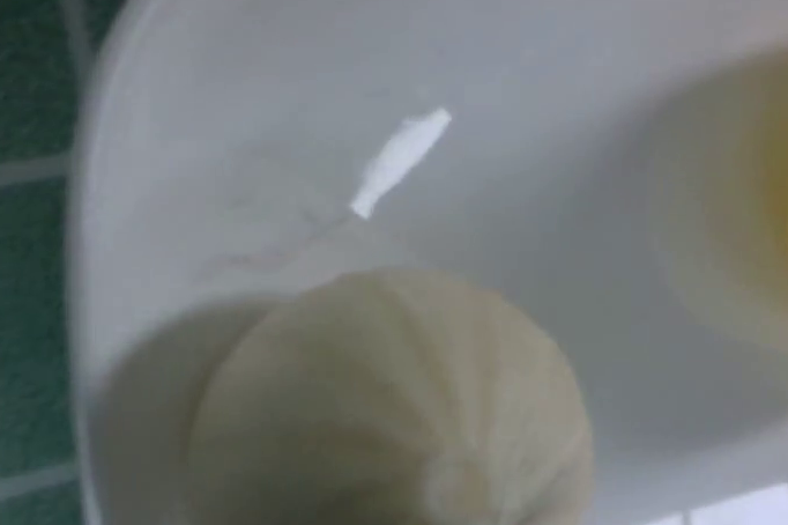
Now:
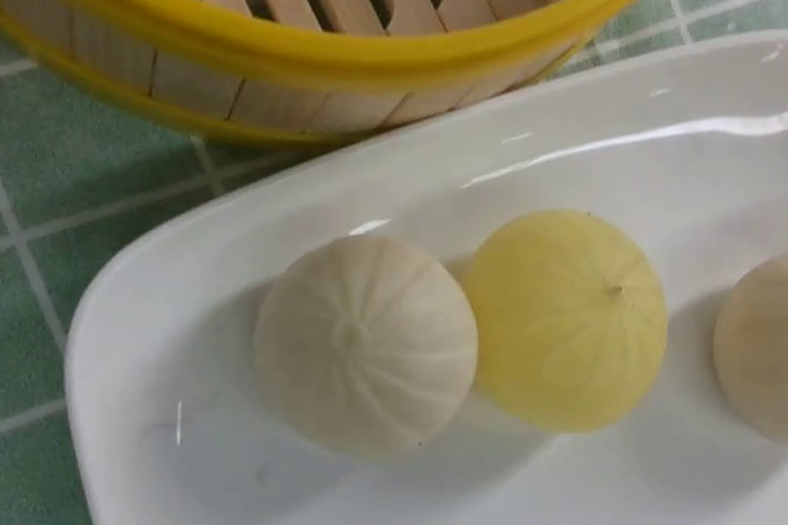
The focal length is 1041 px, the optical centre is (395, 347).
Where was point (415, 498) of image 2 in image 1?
[617, 456]
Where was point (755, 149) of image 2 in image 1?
out of view
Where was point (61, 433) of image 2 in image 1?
[48, 221]
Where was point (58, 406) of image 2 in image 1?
[50, 181]
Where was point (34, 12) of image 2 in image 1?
out of view
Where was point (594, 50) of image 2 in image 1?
out of view
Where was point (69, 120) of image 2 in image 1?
out of view
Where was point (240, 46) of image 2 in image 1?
out of view
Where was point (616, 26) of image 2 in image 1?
out of view
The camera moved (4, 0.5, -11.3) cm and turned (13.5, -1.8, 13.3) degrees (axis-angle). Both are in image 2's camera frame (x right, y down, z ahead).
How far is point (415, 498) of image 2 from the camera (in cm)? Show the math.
Match in image 1: (617, 456)
Lens distortion: small
Without the rotation = (617, 456) rotated by (-13.5, 1.8, -13.3) degrees = (713, 652)
Shift in x = 713 - 415 = 298 px
Pixels from centre = 713 - 395 = 318 px
Depth = (focal length * move right - pixels from centre * move ahead) / shift = (1041 * 4 - 318 * (-11.3)) / 298 = (4164 - (-3593.4)) / 298 = 7757.4 / 298 = 26.0 cm
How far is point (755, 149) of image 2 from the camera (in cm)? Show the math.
Match in image 1: out of view, so can't triangulate
Depth ~ 29.1 cm
